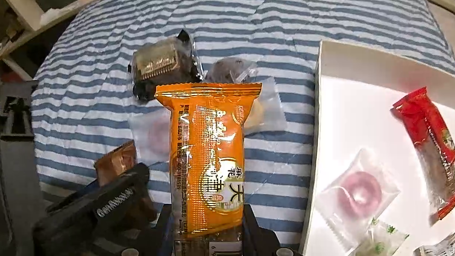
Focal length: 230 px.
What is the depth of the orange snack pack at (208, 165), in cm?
12.0
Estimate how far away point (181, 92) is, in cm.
12.0
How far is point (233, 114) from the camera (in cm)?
11.7
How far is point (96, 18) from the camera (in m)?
0.365
